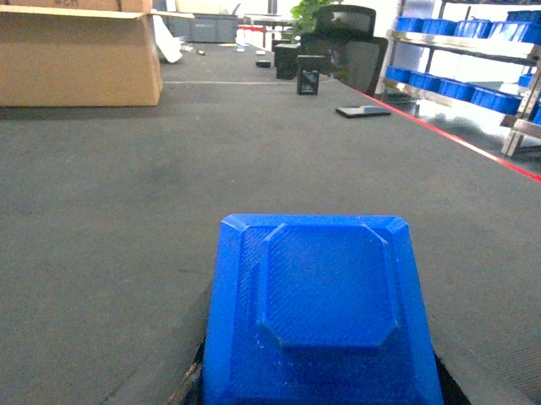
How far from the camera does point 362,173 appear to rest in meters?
0.69

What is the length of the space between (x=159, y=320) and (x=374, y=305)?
0.33m

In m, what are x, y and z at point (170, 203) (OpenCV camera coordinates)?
(-0.175, -0.011, 0.549)

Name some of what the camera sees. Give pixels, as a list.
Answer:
- cardboard box (80, 55)

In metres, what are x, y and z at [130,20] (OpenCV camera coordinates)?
(-0.395, -0.508, 0.903)

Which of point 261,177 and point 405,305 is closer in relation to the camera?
point 405,305

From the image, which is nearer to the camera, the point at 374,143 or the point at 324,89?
the point at 374,143

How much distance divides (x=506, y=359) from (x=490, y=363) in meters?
0.02

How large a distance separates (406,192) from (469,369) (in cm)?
59.9

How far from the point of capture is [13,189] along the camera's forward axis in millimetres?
565

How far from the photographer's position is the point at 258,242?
0.07m

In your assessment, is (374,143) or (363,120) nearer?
(374,143)

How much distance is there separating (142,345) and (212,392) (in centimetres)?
29.9

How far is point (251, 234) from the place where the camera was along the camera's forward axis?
73 millimetres

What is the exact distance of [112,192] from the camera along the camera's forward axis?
57.2cm

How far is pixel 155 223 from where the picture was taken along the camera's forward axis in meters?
0.50

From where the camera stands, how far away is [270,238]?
71mm

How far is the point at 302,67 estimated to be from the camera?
47.72 inches
